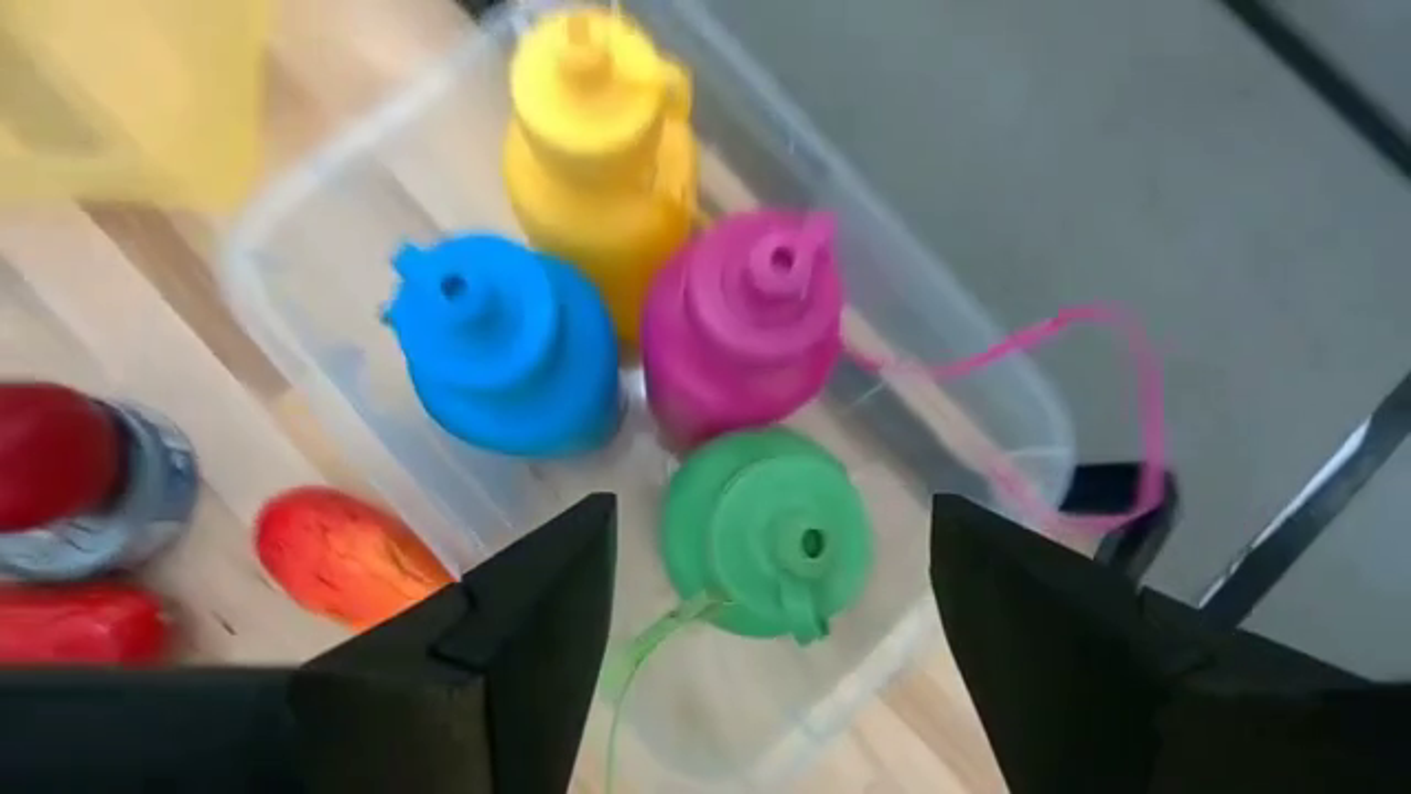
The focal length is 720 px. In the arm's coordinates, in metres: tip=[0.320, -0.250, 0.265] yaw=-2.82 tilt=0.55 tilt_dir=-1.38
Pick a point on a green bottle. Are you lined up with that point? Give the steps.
Green bottle: pixel (766, 532)
Going straight down, the gripper lands at: (720, 530)
Offset right in the image ≈ 0.012 m
Offset up in the image ≈ -0.001 m
Image right, in the arm's axes = (cos(yaw), sin(yaw)) = (cos(-2.82), sin(-2.82)) = (-0.949, -0.316)
Image up, in the arm's axes = (-sin(yaw), cos(yaw)) = (0.316, -0.949)
Move = offset right × image right + offset up × image up = 0.012 × (-0.949, -0.316) + (-0.001) × (0.316, -0.949) = (-0.012, -0.003) m
Goal = tip + move = (0.320, -0.250) + (-0.012, -0.003) = (0.308, -0.253) m
Distance to move = √((-0.012)² + (-0.003)²) = 0.012 m
Lined up (within 0.02 m)? 0.012 < 0.02, so yes
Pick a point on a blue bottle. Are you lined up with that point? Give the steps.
Blue bottle: pixel (497, 316)
Going straight down, the gripper lands at: (720, 530)
Offset right in the image ≈ -0.063 m
Offset up in the image ≈ 0.058 m
Image right, in the arm's axes = (cos(yaw), sin(yaw)) = (cos(-2.82), sin(-2.82)) = (-0.949, -0.316)
Image up, in the arm's axes = (-sin(yaw), cos(yaw)) = (0.316, -0.949)
Move = offset right × image right + offset up × image up = -0.063 × (-0.949, -0.316) + 0.058 × (0.316, -0.949) = (0.078, -0.035) m
Goal = tip + move = (0.320, -0.250) + (0.078, -0.035) = (0.398, -0.285) m
Distance to move = √(0.078² + (-0.035)²) = 0.085 m
Lined up (within 0.02 m)? 0.085 ≥ 0.02, so no
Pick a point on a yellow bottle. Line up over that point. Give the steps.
Yellow bottle: pixel (600, 142)
Going straight down, the gripper lands at: (720, 530)
Offset right in the image ≈ -0.037 m
Offset up in the image ≈ 0.114 m
Image right, in the arm's axes = (cos(yaw), sin(yaw)) = (cos(-2.82), sin(-2.82)) = (-0.949, -0.316)
Image up, in the arm's axes = (-sin(yaw), cos(yaw)) = (0.316, -0.949)
Move = offset right × image right + offset up × image up = -0.037 × (-0.949, -0.316) + 0.114 × (0.316, -0.949) = (0.071, -0.096) m
Goal = tip + move = (0.320, -0.250) + (0.071, -0.096) = (0.391, -0.346) m
Distance to move = √(0.071² + (-0.096)²) = 0.119 m
Lined up before the move (within 0.02 m)? 0.119 ≥ 0.02, so no
